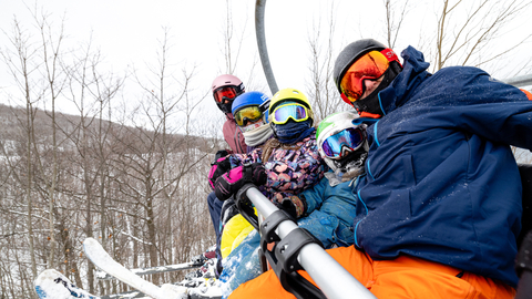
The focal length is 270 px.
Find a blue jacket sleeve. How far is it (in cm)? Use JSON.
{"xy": [330, 213], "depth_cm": 100.3}
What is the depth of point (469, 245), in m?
0.565
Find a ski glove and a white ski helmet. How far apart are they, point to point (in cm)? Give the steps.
Ski glove: pixel (239, 179), depth: about 105.1 cm
White ski helmet: pixel (336, 129), depth: about 99.7 cm
Offset across the image: about 41.0 cm
Depth offset = 105.1 - 99.7 = 5.4 cm
Distance = sqrt(offset across the image^2 + depth offset^2) = sqrt(41.0^2 + 5.4^2) = 41.4 cm
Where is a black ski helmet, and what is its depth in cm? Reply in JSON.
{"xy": [353, 57], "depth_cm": 88.9}
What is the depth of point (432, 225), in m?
0.604
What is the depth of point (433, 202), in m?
0.617
